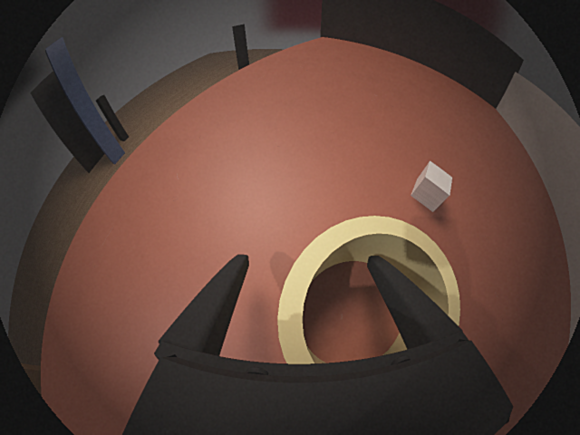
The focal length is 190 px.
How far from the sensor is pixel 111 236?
13.7cm

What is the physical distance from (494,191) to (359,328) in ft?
0.942

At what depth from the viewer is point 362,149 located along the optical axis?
18.5cm

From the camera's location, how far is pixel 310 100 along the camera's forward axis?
9.41 inches

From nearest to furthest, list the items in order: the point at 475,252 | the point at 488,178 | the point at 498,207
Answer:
the point at 475,252, the point at 498,207, the point at 488,178

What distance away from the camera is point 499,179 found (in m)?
0.177

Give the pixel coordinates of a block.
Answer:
[432, 187]

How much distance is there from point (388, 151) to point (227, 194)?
0.574 feet

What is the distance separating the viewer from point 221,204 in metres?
0.153

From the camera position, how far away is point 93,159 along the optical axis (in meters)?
1.406

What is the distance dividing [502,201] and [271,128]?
35.2 centimetres

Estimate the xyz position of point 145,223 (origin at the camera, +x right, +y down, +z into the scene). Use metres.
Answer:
(-0.137, 0.006, 0.145)

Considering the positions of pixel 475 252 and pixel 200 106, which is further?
pixel 200 106

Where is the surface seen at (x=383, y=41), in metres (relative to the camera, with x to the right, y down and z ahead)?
(0.437, -0.821, 0.537)

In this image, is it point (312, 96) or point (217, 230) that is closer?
point (217, 230)

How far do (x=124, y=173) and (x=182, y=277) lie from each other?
0.599 feet

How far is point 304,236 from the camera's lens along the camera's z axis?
0.138m

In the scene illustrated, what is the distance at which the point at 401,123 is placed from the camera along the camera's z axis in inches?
8.58
